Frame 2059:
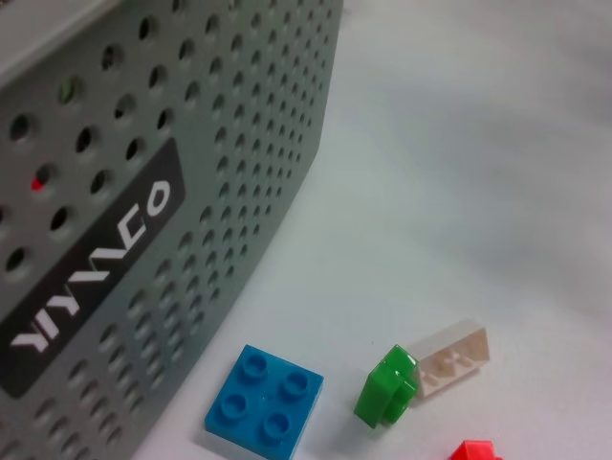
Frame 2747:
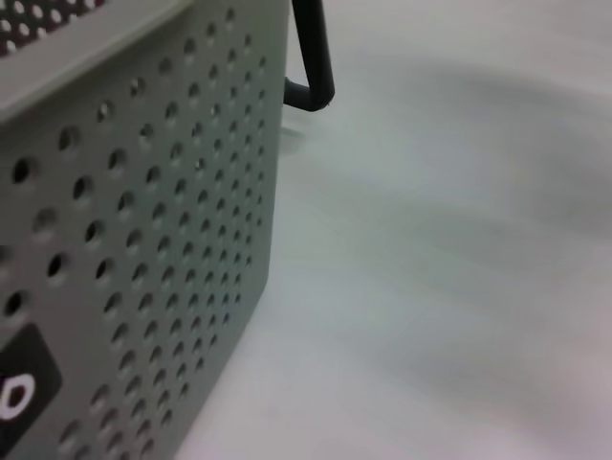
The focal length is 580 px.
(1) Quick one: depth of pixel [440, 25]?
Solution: Around 50.8 cm.
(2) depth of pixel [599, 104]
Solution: Around 41.5 cm.
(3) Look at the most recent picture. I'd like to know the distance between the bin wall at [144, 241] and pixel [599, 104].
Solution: Around 38.7 cm.
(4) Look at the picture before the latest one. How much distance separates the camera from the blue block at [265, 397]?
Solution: Around 20.0 cm.
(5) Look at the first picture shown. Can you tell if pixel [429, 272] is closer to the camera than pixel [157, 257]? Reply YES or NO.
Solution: NO.
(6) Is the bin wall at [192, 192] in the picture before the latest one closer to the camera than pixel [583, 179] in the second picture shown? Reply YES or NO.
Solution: YES.
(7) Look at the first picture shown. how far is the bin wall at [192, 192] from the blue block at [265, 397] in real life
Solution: Around 8.8 cm.
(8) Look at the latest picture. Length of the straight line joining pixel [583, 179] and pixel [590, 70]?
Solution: Around 15.6 cm.
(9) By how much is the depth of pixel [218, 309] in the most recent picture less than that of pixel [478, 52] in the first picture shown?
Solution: 15.9 cm.
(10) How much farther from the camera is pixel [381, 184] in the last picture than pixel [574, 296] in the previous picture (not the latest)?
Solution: 8.5 cm.
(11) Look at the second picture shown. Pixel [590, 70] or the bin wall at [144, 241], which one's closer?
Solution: The bin wall at [144, 241].
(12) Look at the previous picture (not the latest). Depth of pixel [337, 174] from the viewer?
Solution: Around 28.2 cm.
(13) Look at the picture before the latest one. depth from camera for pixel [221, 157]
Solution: Around 15.3 cm.
